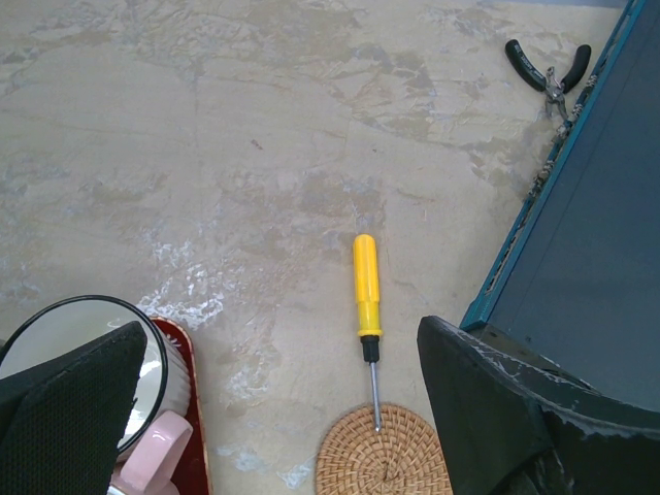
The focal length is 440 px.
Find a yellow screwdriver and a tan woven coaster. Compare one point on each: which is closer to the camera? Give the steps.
Yellow screwdriver: pixel (363, 244), depth ≈ 35.2 cm
Tan woven coaster: pixel (384, 463), depth ≈ 31.0 cm
Compare the depths: 31.0 < 35.2
Closer to the camera: tan woven coaster
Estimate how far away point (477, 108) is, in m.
0.417
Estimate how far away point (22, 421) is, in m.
0.081
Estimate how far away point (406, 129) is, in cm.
40.6
